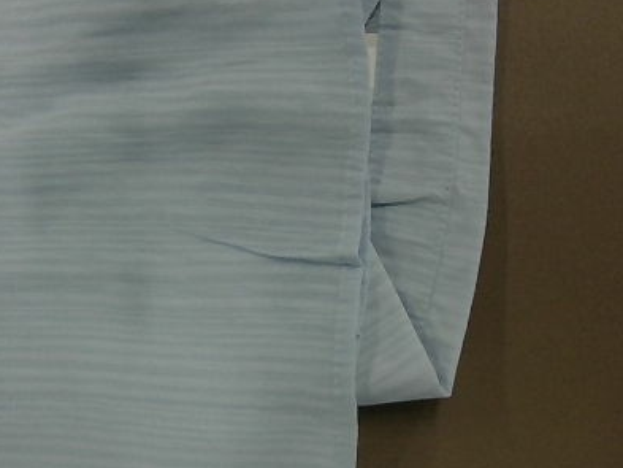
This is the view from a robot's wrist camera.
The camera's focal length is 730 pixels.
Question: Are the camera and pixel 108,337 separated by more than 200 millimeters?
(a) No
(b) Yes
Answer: b

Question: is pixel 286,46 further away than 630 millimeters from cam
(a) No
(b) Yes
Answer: a

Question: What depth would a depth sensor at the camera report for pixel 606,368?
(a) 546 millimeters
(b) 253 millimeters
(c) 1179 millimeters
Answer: b

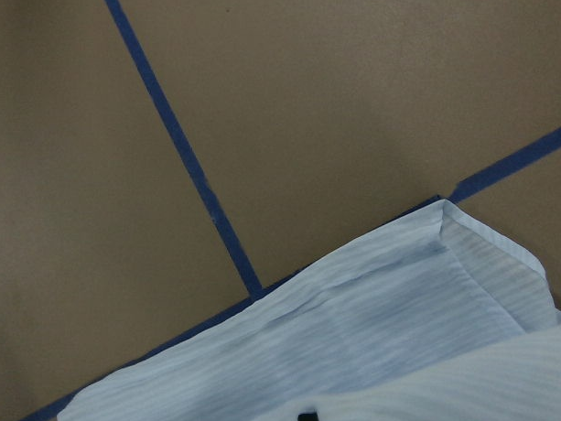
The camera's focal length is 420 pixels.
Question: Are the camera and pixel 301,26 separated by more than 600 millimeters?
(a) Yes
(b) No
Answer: b

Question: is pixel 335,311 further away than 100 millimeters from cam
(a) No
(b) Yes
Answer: b

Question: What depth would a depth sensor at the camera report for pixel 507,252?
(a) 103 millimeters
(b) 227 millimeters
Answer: b

